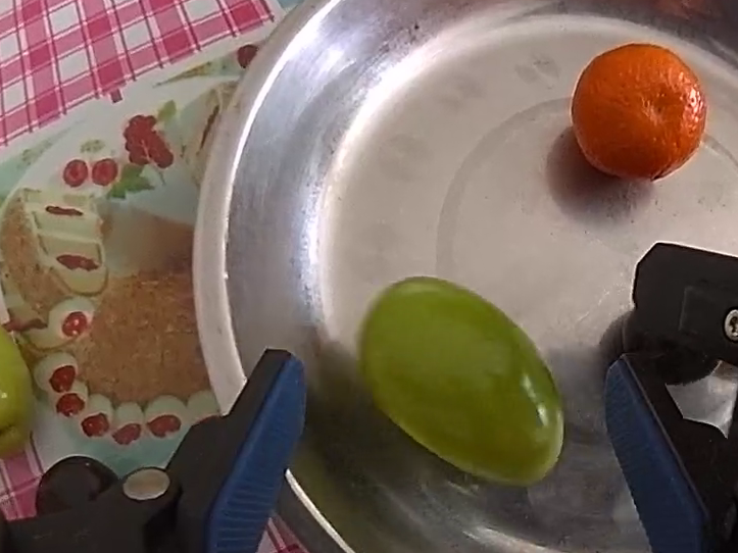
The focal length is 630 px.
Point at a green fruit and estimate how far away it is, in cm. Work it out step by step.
Position in the image: (451, 369)
Opposite edges: (373, 302), (555, 461)
Size in pixels = √((555 − 373)² + (461 − 302)²) = 242 px
True size ≈ 5.3 cm
Depth = focal length × true size ÷ size in pixels = 630 × 5.3 ÷ 242 = 13.8 cm
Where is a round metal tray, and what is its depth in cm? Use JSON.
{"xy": [395, 135], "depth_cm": 18.7}
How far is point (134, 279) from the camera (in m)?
0.162
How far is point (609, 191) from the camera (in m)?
0.188
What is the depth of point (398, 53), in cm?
19.1
